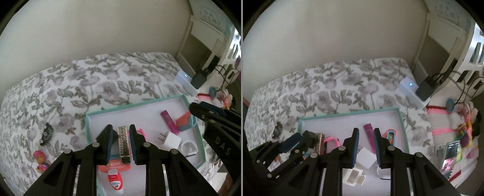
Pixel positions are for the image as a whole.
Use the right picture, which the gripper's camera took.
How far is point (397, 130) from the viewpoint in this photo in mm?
237

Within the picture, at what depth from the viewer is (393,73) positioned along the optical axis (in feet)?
1.119

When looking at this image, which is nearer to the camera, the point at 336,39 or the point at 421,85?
the point at 421,85

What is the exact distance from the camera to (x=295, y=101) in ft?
0.963

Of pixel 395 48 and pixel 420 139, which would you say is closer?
pixel 420 139

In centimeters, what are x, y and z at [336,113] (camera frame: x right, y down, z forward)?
(-8.7, 2.1, 27.0)

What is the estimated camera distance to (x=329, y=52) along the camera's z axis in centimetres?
37.1

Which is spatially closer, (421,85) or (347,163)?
(347,163)

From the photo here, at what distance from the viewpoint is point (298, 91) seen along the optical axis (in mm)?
316

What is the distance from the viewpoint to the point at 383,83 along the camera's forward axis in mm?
315

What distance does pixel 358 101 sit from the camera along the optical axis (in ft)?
0.935

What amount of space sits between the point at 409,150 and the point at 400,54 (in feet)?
1.446

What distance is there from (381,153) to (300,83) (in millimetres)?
436

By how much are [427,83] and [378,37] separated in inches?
11.88

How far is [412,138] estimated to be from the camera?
226mm

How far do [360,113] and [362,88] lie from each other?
10.2 cm

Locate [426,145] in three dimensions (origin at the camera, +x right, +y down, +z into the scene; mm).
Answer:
(182, 116, 213)
